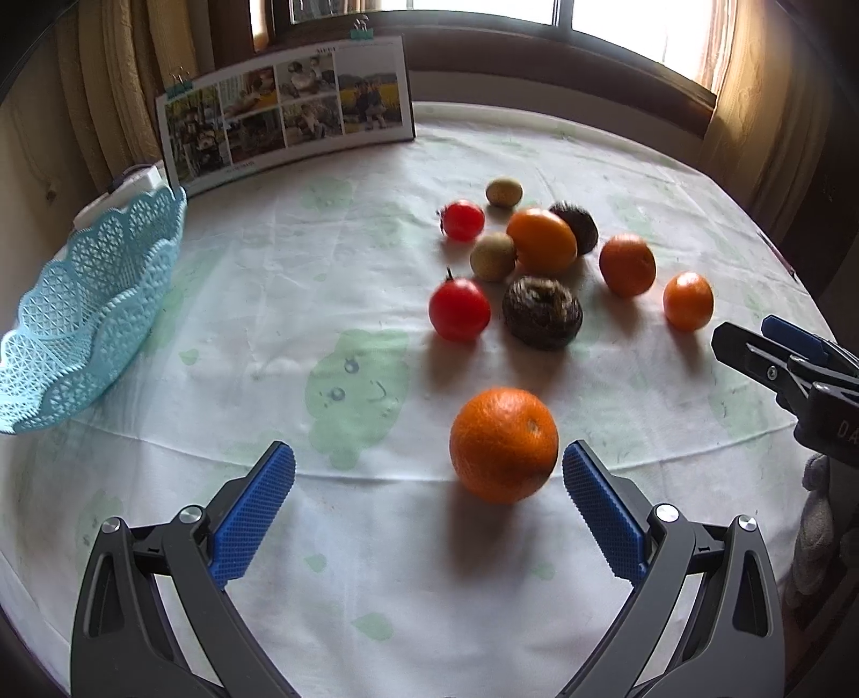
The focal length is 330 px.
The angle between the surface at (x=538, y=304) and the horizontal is 26 degrees.
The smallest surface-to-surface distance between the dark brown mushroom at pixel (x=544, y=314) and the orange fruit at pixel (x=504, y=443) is 43 mm.
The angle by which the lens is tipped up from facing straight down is 36 degrees.
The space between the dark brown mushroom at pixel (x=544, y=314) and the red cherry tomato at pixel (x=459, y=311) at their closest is 10 mm.
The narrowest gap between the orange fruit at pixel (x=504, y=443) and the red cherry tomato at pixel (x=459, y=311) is 39 mm.
